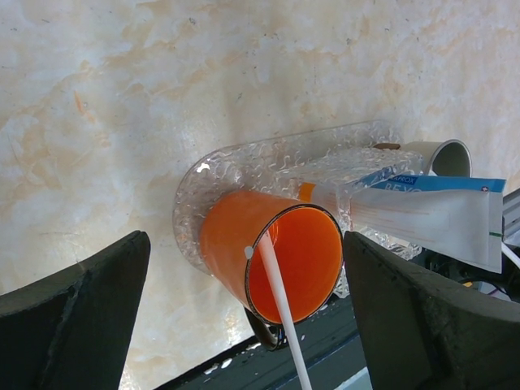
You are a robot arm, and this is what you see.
Question: Camera-to-white-blue tube seen at column 427, row 214 range?
Answer: Depth: 229 mm.

Question: Must the end effector translate rightward to align with the white-blue tube seen at column 427, row 214? Reply YES or NO.
Answer: YES

